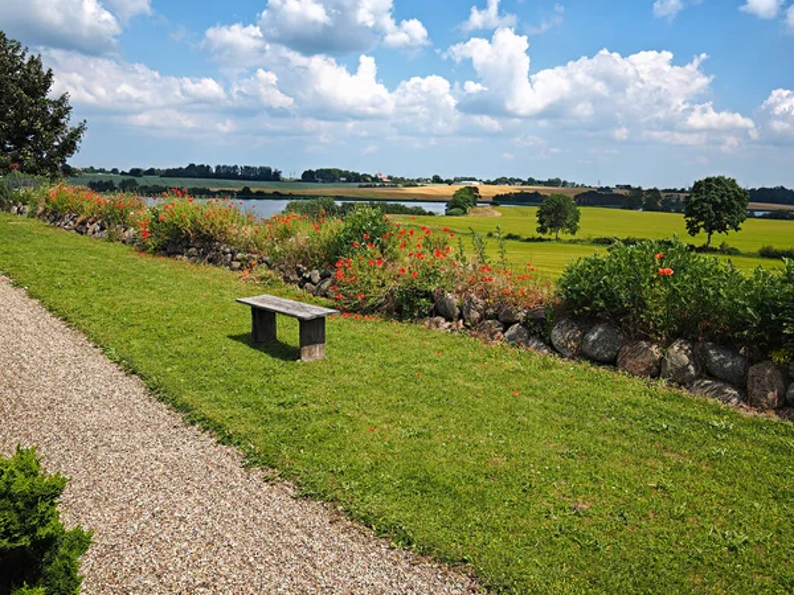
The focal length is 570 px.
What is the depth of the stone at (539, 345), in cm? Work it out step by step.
Edge pixels: (527, 341), (550, 351)
Real span ≈ 37.2 cm
Span in the image = sqrt((550 - 527)^2 + (351 - 341)^2) = 25 px
Distance from the camera = focal length * real span / span in the image = 570 * 37.2 / 25 = 848.2 cm
